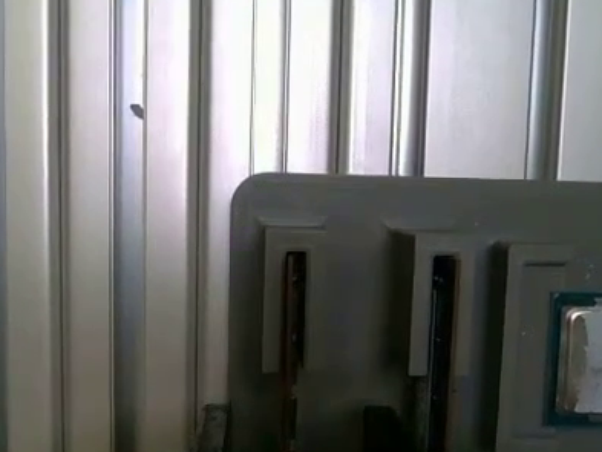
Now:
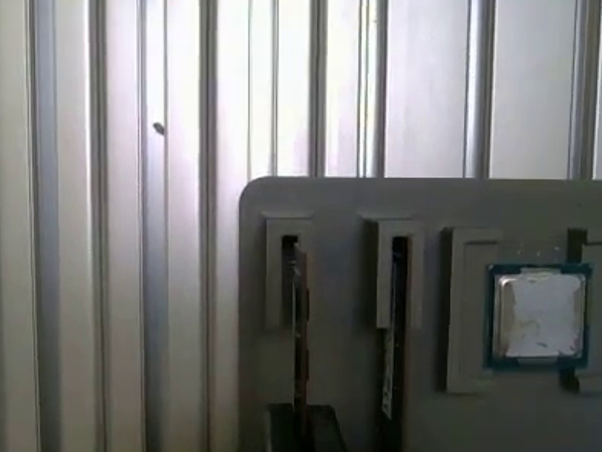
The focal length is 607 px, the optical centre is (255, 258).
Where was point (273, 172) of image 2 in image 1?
[281, 162]
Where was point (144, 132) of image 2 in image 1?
[118, 112]
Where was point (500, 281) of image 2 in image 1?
[568, 314]
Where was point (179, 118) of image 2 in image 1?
[163, 98]
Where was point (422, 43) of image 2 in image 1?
[473, 8]
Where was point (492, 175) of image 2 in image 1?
[560, 175]
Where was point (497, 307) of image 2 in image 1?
[563, 347]
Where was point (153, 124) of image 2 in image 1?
[130, 105]
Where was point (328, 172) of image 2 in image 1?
[350, 167]
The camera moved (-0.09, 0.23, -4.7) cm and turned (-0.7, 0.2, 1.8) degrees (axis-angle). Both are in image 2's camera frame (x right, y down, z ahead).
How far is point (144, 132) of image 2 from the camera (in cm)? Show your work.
Same point in image 1: (118, 112)
Lens distortion: small
With the camera's turn undone = (118, 112) rotated by (0.7, -0.2, -1.8) degrees = (111, 108)
Disparity in x = 111 - 144 = -33 px
Pixels from centre = 111 - 255 = -144 px
Depth = (focal length * move right - pixels from centre * move ahead) / disparity = (607 * (-0.09) - (-144) * (-4.7)) / (-33) = (-54.63 - 676.8) / (-33) = -731.43 / (-33) = 22.2 cm
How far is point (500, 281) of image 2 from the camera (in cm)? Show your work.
Same point in image 1: (568, 314)
Lens distortion: small
With the camera's turn undone = (568, 314) rotated by (0.7, -0.2, -1.8) degrees = (567, 297)
Disparity in x = 567 - 500 = 67 px
Pixels from centre = 567 - 255 = 312 px
Depth = (focal length * move right - pixels from centre * move ahead) / disparity = (607 * (-0.09) - 312 * (-4.7)) / 67 = (-54.63 - (-1466.4)) / 67 = 1411.77 / 67 = 21.1 cm
